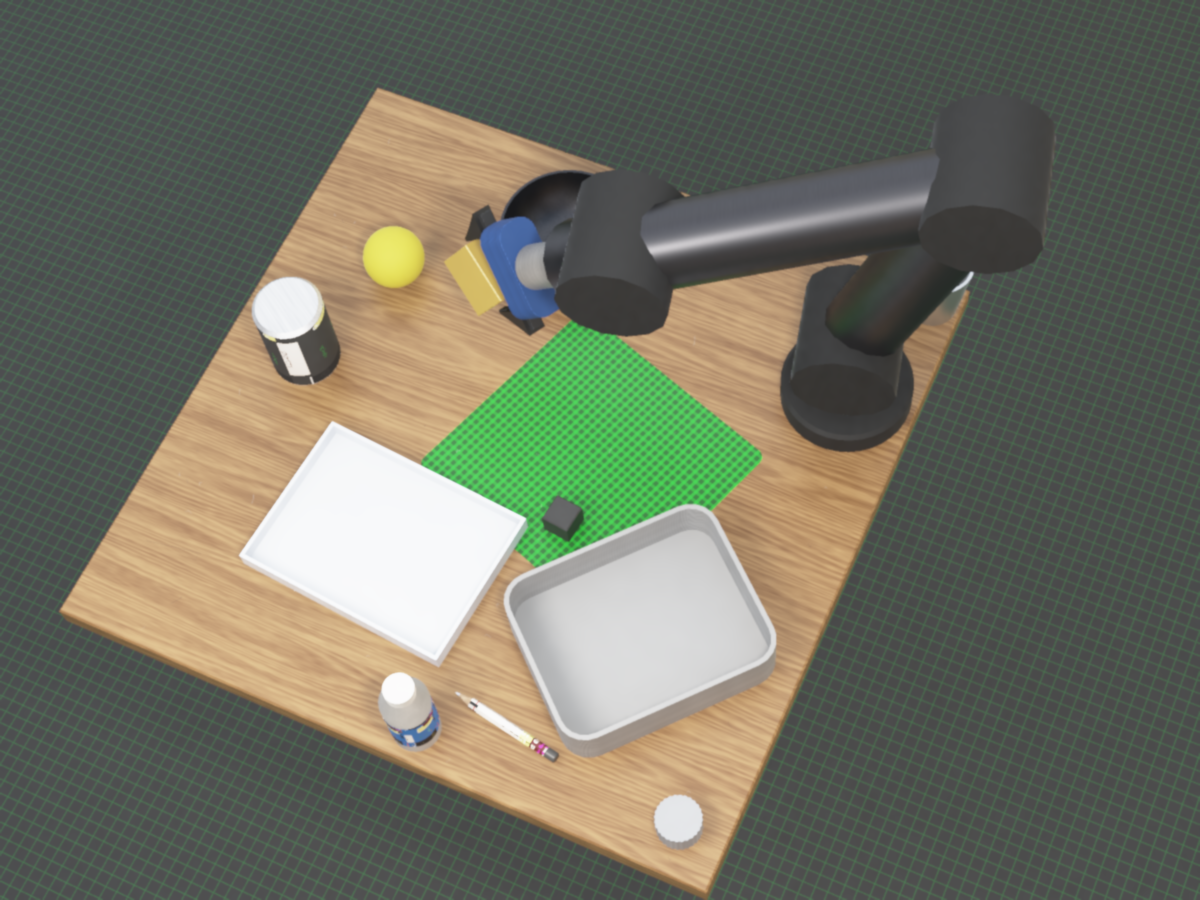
> Depth to the bin near (640,630), please.
A: 8.2 m B: 4.0 m C: 16.5 m D: 2.0 m
D
> In the actual world, the cap near (678,822) is how far from the ball near (393,257)?
A: 0.3 m B: 0.7 m C: 0.2 m
B
> What distance separates the ball near (393,257) from the camera?
A: 4.0 m B: 2.1 m
B
> Depth order question: does the cap near (678,822) come after pixel (392,302) going away from the camera?
A: Yes B: No
B
> how about the block near (563,518), is it farther than 0.85 m from the camera
A: No B: Yes
B
> How far from the camera would you say pixel (831,42) is?
A: 3.4 m B: 15.9 m C: 7.4 m D: 34.2 m
A
> How far away from the viewer does pixel (403,503) sit?
A: 0.4 m B: 0.7 m C: 1.2 m D: 2.1 m
D
